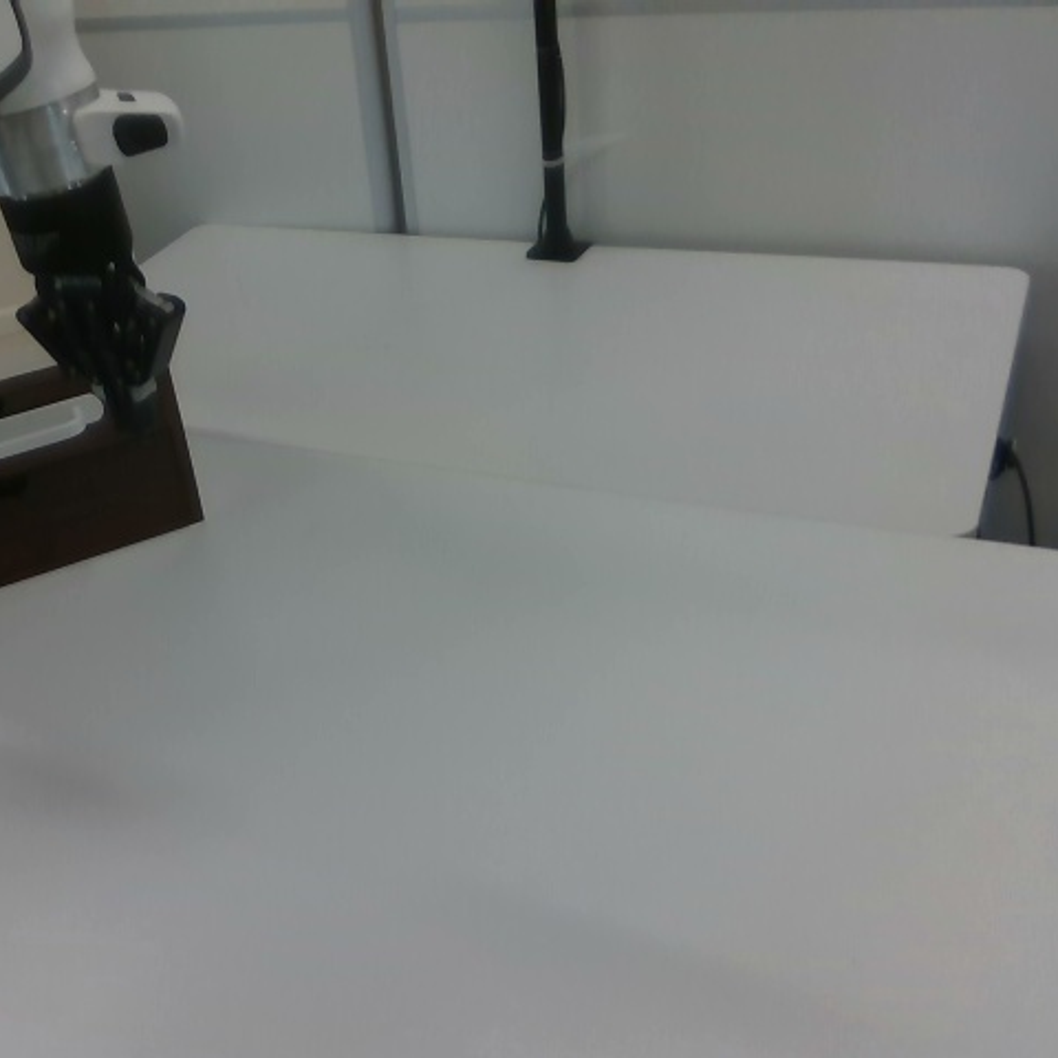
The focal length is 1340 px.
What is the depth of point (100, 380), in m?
0.92
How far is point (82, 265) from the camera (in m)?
0.84
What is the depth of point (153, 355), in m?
0.88
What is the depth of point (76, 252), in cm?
83.8
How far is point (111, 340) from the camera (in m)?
0.88
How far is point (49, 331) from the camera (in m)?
0.92
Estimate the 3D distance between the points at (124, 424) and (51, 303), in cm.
9.7
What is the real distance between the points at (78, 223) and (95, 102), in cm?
7.3
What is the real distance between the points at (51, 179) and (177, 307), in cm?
11.3
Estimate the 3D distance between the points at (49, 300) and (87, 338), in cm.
3.5
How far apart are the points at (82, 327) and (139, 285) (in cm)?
5.6
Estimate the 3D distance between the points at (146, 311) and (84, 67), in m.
0.15
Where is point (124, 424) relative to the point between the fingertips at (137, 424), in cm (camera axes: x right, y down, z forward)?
-0.9, 0.0, -0.2
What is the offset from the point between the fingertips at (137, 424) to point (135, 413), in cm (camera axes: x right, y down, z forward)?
0.2, -0.6, -2.1
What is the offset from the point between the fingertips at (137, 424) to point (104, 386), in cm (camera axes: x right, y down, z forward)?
-1.9, -2.4, -2.1
